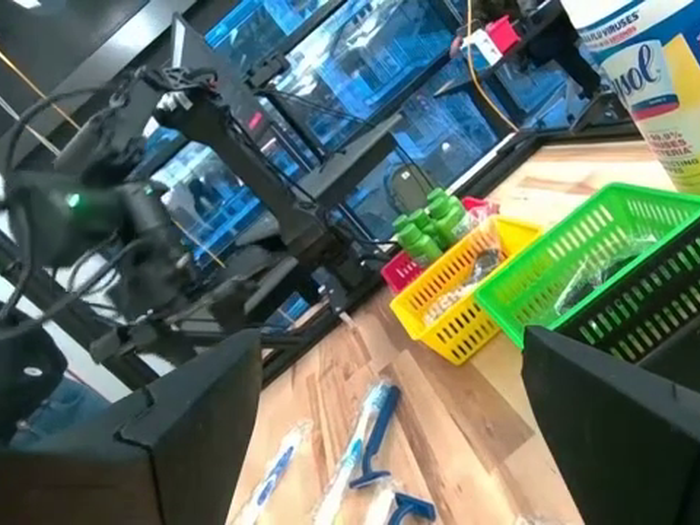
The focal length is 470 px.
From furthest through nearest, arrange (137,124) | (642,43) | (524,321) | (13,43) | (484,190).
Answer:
(13,43) → (484,190) → (137,124) → (524,321) → (642,43)

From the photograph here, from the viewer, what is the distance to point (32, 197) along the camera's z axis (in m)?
0.383

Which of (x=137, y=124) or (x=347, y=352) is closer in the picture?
(x=137, y=124)

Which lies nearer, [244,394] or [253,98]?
[244,394]

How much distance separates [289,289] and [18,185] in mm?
759

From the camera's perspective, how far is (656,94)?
12.28 inches

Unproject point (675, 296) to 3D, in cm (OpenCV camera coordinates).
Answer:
(20.9, 2.2, 29.8)

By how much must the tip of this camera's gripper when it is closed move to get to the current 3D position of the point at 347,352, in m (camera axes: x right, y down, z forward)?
(-0.015, 0.104, 0.541)

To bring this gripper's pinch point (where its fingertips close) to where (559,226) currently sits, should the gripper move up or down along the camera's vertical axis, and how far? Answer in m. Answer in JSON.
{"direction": "up", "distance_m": 0.049}

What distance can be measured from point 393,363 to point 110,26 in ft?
11.405

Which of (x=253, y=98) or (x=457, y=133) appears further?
(x=457, y=133)

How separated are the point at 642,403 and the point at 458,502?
0.297 metres

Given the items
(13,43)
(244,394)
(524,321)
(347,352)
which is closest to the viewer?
(244,394)

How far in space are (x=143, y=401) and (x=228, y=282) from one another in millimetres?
394

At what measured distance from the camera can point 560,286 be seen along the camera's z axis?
1.337ft

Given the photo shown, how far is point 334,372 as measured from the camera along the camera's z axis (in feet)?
2.065

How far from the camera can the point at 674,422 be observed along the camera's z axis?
63mm

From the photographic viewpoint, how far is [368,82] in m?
3.447

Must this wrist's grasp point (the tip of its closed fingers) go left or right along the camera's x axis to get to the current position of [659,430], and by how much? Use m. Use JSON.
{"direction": "right", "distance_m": 0.031}

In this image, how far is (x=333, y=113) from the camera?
3479 mm

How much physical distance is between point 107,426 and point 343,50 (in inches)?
144.23

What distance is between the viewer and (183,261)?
438mm

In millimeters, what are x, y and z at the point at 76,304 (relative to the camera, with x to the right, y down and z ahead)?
(-406, 62, 702)

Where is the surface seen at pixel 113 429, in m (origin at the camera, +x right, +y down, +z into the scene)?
(-0.031, 0.022, 0.061)

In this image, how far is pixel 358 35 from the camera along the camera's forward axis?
336.6 cm

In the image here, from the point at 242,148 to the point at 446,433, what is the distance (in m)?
0.489

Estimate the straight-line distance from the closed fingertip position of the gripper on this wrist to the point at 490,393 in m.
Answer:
0.311
